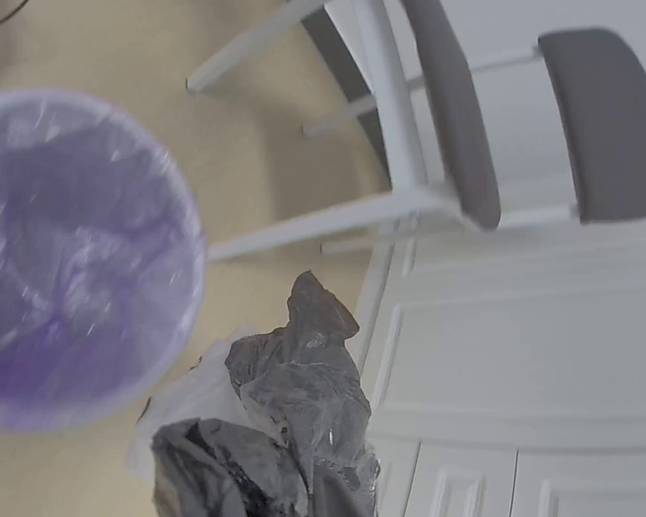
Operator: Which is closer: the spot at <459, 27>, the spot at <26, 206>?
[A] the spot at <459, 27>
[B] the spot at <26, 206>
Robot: [B]
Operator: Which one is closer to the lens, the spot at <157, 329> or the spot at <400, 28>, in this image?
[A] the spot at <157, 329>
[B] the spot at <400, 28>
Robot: [A]
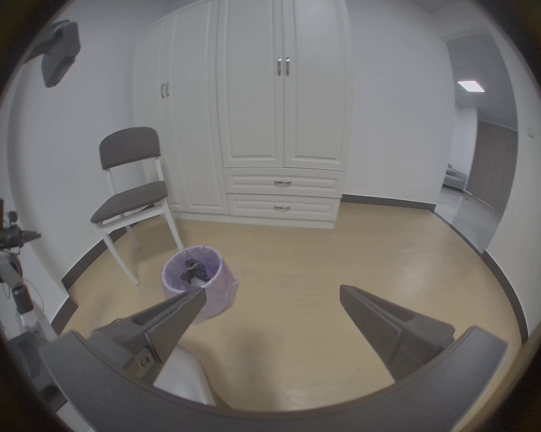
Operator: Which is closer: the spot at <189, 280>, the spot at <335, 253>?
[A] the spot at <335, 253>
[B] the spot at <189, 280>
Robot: [B]
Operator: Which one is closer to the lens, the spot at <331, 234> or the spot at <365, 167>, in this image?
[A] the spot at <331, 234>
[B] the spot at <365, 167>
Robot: [A]
